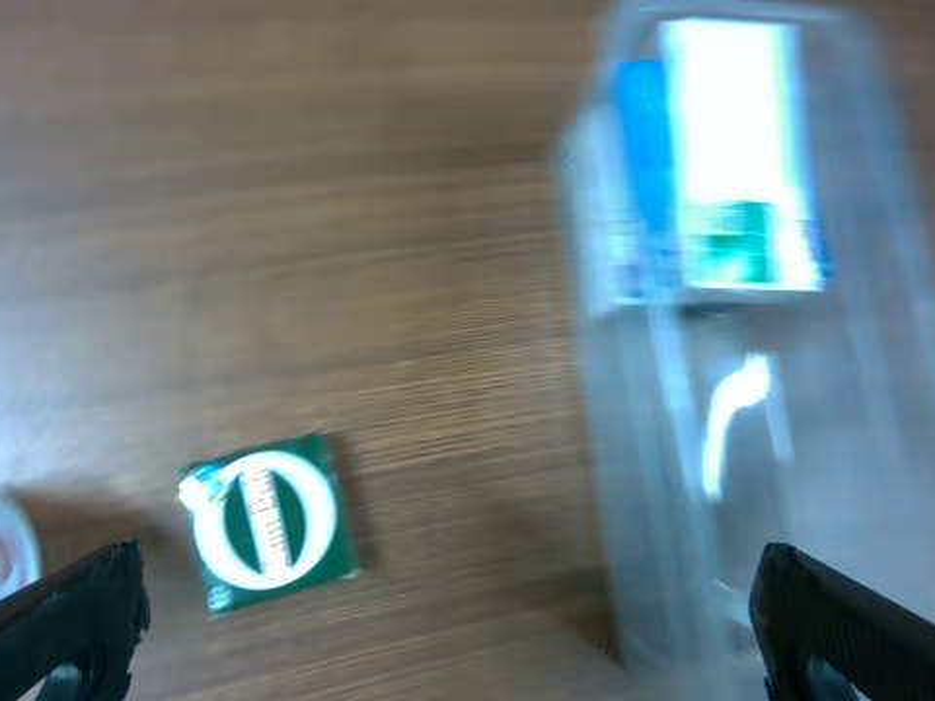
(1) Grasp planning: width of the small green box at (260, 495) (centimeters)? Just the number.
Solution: 6.2
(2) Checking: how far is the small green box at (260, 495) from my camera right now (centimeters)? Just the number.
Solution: 26.8
